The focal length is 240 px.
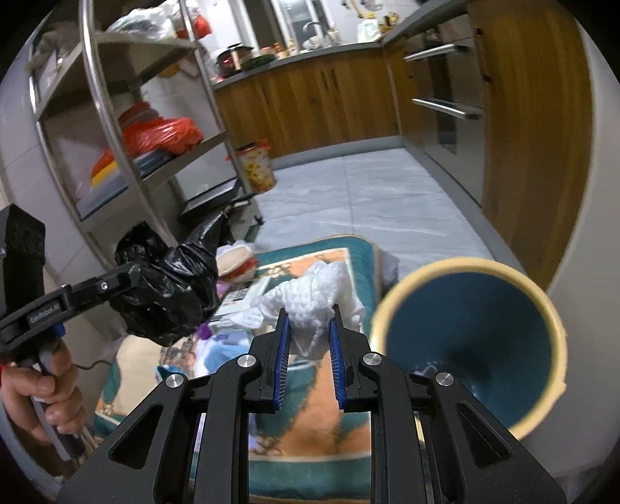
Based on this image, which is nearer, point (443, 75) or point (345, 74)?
point (443, 75)

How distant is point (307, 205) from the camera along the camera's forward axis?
112.5cm

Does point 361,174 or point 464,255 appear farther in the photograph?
point 361,174

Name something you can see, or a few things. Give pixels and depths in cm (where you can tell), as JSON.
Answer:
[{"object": "metal shelf rack", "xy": [112, 123]}, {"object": "printed canister", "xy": [257, 166], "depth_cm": 131.3}]

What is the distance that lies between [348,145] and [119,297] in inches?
65.36

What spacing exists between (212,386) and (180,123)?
2.214ft

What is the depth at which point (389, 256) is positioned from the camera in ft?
1.593

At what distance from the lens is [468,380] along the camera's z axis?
361 mm

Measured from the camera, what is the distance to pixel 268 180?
4.579 ft

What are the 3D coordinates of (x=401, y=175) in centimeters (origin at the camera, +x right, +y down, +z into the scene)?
(48.0, -43.2, 115.2)

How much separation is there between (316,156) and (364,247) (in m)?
1.357

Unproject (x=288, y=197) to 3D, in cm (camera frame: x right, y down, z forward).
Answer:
(-11.8, -31.8, 126.2)

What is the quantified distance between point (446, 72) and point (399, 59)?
58.8 centimetres

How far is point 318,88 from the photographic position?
1283 millimetres

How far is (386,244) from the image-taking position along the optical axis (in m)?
0.773

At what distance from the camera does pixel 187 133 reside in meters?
0.517

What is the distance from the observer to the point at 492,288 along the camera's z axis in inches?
10.81

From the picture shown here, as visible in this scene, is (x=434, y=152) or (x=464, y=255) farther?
(x=434, y=152)
